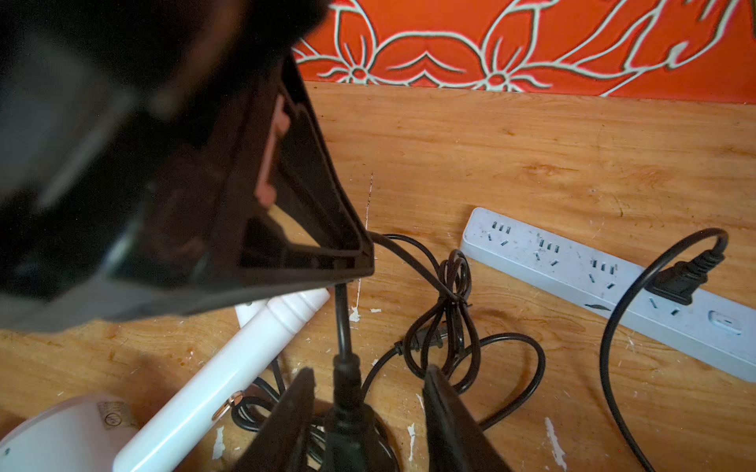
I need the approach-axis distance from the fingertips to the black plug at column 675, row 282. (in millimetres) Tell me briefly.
About 103 millimeters.
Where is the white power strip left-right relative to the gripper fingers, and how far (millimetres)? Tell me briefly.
Something like 165 millimeters to the right.
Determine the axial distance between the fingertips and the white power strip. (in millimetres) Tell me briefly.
129 millimeters forward.
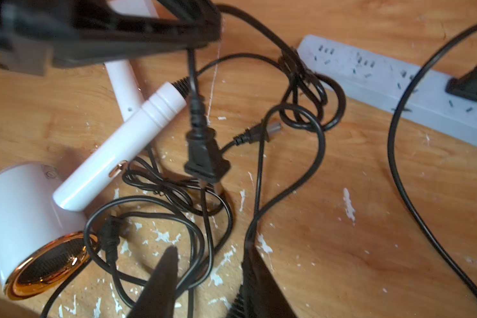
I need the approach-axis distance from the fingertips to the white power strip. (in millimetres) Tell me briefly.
About 170 millimeters.
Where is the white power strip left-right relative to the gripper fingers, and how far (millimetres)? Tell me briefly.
Something like 171 millimeters to the right.
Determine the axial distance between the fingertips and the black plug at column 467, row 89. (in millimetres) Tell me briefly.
130 millimeters forward.
